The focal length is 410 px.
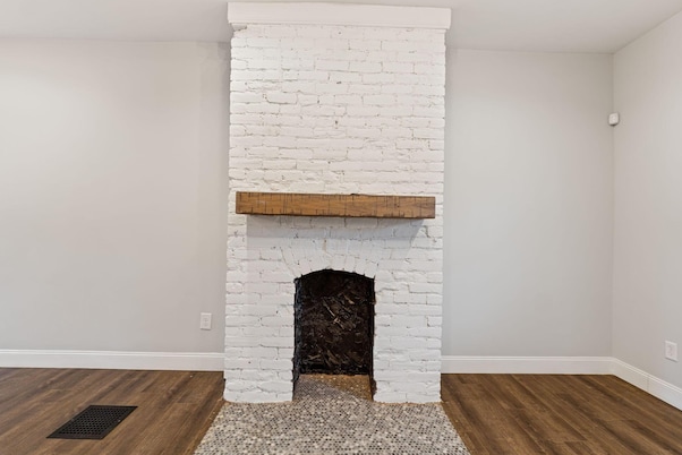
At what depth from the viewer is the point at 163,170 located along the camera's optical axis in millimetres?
3289

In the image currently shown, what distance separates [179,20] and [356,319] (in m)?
2.52

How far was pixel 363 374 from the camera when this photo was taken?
123 inches

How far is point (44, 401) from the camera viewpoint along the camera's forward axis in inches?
105

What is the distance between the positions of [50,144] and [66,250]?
33.5 inches

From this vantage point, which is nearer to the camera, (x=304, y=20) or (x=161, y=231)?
(x=304, y=20)

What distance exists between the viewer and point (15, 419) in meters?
2.42

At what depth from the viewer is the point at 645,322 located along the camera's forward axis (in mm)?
2979

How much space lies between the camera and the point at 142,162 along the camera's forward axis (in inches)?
130

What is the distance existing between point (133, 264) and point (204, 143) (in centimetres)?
112

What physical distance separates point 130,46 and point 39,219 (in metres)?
1.55

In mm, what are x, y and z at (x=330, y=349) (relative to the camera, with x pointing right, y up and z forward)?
(-81, -919, 3118)

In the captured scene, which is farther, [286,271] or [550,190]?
[550,190]

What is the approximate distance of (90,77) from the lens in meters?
3.30

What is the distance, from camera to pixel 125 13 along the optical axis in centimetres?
286

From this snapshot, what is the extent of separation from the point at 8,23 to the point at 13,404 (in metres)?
2.67

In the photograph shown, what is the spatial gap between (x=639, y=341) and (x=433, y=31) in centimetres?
269

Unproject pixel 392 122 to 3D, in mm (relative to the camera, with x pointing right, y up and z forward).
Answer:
(342, 694, 2727)

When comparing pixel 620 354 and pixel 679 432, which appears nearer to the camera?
pixel 679 432

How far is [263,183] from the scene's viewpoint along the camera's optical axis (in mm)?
2712

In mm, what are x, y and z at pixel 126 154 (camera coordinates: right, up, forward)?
(-1705, 581, 3291)
